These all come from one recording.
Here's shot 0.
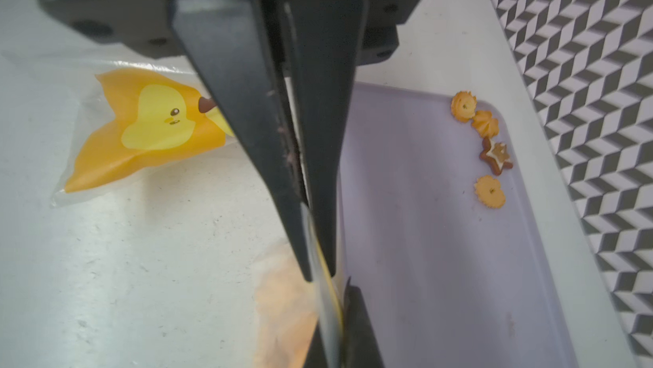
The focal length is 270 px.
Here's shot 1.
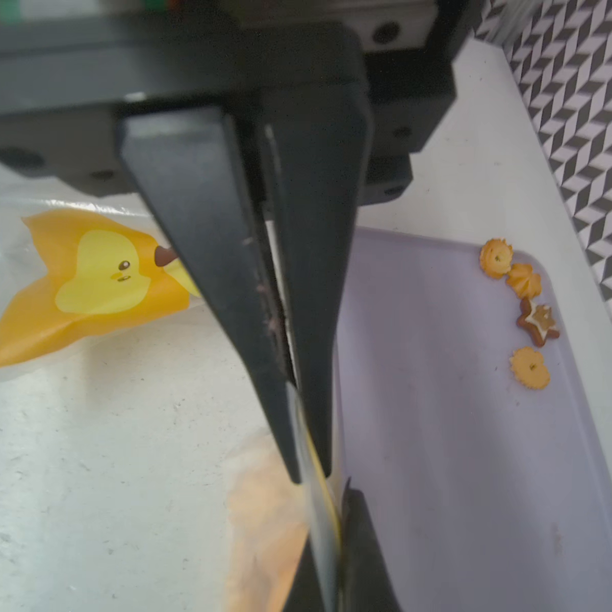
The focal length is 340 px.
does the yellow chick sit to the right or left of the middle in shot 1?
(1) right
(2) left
(2) left
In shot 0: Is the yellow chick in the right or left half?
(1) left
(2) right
(1) left
